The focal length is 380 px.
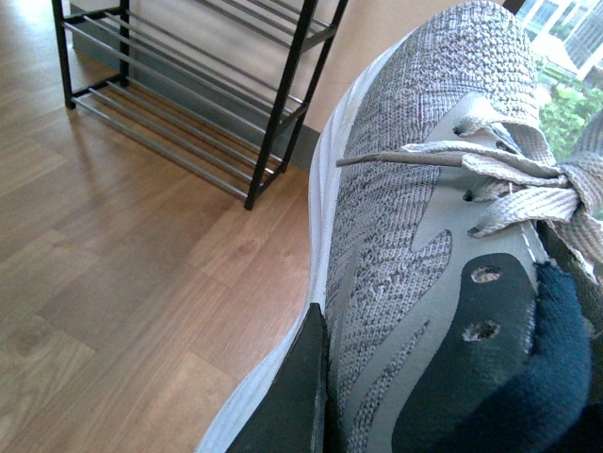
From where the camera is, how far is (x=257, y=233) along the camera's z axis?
854mm

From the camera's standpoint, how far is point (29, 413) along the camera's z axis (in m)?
0.520

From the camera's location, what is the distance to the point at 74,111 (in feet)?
3.100

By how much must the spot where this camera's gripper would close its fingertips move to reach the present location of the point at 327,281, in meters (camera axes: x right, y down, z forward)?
(-0.001, -0.009, 0.000)

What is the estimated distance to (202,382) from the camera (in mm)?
608

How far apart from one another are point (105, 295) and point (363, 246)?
0.685 meters

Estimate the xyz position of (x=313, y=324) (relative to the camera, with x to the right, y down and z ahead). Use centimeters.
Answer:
(0.3, 2.1, 8.5)

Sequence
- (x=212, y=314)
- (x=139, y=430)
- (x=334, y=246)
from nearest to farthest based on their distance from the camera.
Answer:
(x=334, y=246) → (x=139, y=430) → (x=212, y=314)

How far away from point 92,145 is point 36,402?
58.8cm

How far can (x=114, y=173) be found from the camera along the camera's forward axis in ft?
2.803

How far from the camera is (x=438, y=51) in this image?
0.130m

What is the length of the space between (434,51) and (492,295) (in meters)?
0.099

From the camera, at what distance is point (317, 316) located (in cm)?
8.8

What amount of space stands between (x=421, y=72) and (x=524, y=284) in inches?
3.47

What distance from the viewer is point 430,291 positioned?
7.4cm

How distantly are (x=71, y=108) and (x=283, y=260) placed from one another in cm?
67.7

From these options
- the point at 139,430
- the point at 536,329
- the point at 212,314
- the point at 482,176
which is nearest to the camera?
the point at 536,329

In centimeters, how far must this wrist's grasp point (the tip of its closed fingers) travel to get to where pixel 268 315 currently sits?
64.1

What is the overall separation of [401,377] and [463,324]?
0.047ft

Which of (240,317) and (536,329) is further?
(240,317)

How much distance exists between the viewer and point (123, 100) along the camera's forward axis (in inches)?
39.67

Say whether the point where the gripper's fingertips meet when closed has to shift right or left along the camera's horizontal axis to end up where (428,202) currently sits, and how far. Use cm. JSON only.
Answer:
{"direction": "right", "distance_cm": 2.2}

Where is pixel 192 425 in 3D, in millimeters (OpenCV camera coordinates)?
(-166, 295, 566)

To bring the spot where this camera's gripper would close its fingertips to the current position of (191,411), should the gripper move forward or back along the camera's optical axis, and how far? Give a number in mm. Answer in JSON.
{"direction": "forward", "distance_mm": 477}

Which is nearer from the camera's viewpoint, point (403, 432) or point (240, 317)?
point (403, 432)

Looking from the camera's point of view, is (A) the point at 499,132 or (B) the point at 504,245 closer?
(B) the point at 504,245

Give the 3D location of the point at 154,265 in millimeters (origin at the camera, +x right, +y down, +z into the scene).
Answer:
(-285, 67, 727)
